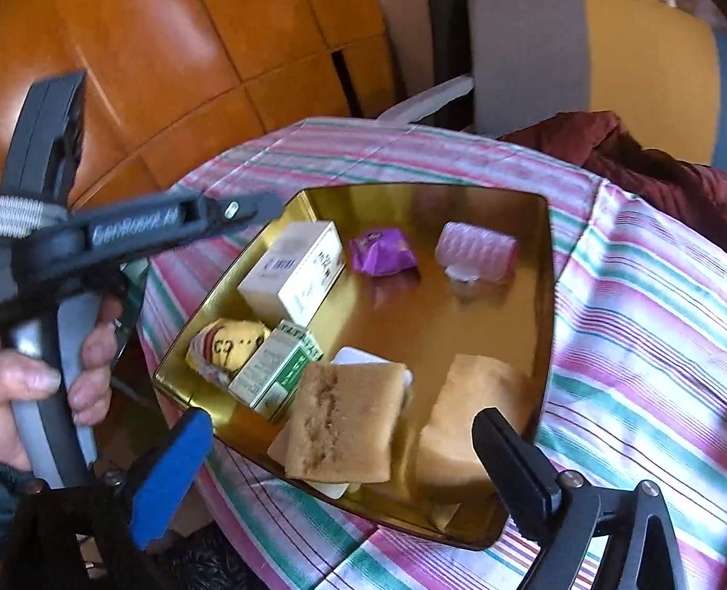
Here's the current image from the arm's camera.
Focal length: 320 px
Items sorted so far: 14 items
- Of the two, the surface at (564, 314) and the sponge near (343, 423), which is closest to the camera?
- the sponge near (343, 423)
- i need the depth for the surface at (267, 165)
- approximately 61.4 centimetres
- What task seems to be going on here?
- Picking or placing items in a tray.
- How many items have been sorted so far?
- 14 items have been sorted so far.
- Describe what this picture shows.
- A gold-coloured tray holding sponges, small boxes and a few other small items sits on a striped cloth, with black gripper parts around it and a hand at the left.
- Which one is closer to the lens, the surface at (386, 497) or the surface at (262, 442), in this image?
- the surface at (386, 497)
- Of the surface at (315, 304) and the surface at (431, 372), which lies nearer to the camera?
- the surface at (431, 372)
